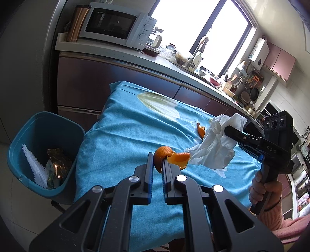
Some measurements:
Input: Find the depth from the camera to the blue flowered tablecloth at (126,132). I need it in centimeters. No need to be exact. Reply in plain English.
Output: The blue flowered tablecloth at (126,132) appears at a camera distance of 25 centimeters.
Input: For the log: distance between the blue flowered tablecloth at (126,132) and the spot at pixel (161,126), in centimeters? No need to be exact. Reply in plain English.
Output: In the real scene, the blue flowered tablecloth at (126,132) and the spot at pixel (161,126) are separated by 10 centimeters, point to point.
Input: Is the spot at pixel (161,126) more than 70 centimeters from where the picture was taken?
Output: no
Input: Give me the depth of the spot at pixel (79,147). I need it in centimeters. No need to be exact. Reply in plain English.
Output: Relative to the camera, the spot at pixel (79,147) sits at a depth of 28 centimeters.
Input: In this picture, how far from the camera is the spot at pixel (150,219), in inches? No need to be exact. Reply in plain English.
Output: The estimated depth of the spot at pixel (150,219) from the camera is 5 inches.
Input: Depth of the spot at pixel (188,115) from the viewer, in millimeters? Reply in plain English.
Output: The spot at pixel (188,115) sits 449 millimeters from the camera.
